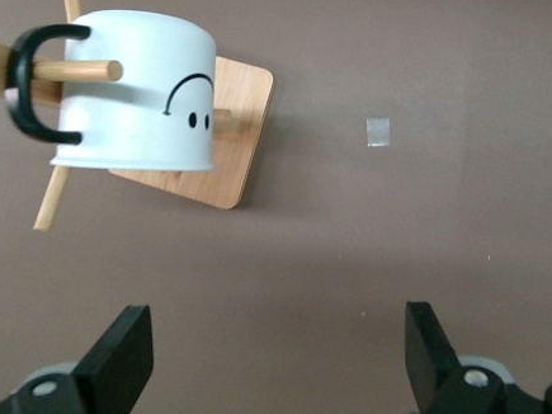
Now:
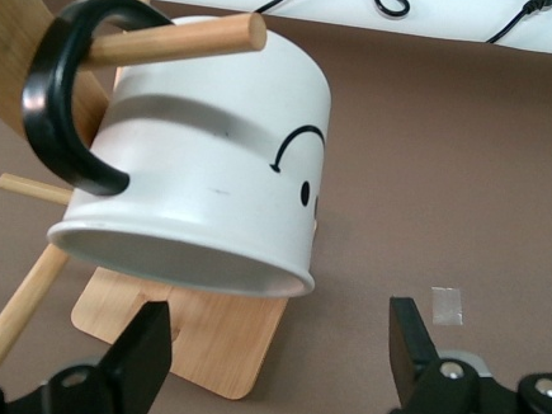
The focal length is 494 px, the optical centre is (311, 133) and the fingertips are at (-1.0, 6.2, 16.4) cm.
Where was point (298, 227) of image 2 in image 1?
[191, 140]
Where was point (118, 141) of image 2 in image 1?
[73, 109]
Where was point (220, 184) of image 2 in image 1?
[133, 132]
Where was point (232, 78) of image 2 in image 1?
[128, 59]
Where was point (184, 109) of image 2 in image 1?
[103, 89]
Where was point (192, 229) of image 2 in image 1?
[123, 161]
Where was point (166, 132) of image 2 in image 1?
[96, 104]
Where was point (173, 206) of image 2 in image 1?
[110, 149]
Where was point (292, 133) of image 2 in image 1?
[175, 87]
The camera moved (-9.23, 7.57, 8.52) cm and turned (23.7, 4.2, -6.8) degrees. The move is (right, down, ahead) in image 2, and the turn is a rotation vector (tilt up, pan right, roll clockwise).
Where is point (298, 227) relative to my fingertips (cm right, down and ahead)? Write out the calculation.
Same point in image 1: (191, 140)
Lens distortion: small
Without the rotation = (191, 140) rotated by (-23.7, -4.2, 6.8) degrees = (125, 341)
Disparity in x = 125 − 298 = -173 px
Pixels from centre = 125 − 311 = -186 px
Depth = (focal length × move right − pixels from centre × move ahead) ÷ disparity = (494 × (-9.23) − (-186) × 8.52) ÷ (-173) = (-4559.62 − (-1584.72)) ÷ (-173) = -2974.9 ÷ (-173) = 17.2 cm
Right of the camera = (x − centre x) × depth ÷ focal length = (298 − 311) × 17.2 ÷ 494 = -0.5 cm
Down from the camera = (y − centre y) × depth ÷ focal length = (227 − 133) × 17.2 ÷ 494 = 3.3 cm
Offset = (right, down, depth) − fingertips = (-0.5, 3.3, 17.2) − (-1.0, 6.2, 16.4) = (0.5, -2.9, 0.8) cm
Is that point where the fingertips would close? no
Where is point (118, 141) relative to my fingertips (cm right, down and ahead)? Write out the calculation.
Same point in image 1: (73, 109)
Lens distortion: small
Without the rotation = (73, 109) rotated by (-23.7, -4.2, 6.8) degrees = (3, 290)
Disparity in y = 290 − 141 = 149 px
Pixels from centre = 290 − 133 = 157 px
Depth = (focal length × move down − pixels from centre × move ahead) ÷ disparity = (494 × 7.57 − 157 × 8.52) ÷ 149 = (3739.58 − 1337.64) ÷ 149 = 2401.94 ÷ 149 = 16.1 cm
Right of the camera = (x − centre x) × depth ÷ focal length = (118 − 311) × 16.1 ÷ 494 = -6.3 cm
Down from the camera = (y − centre y) × depth ÷ focal length = (141 − 133) × 16.1 ÷ 494 = 0.3 cm
Offset = (right, down, depth) − fingertips = (-6.3, 0.3, 16.1) − (-1.0, 6.2, 16.4) = (-5.3, -5.9, -0.3) cm
Is that point where the fingertips would close? no
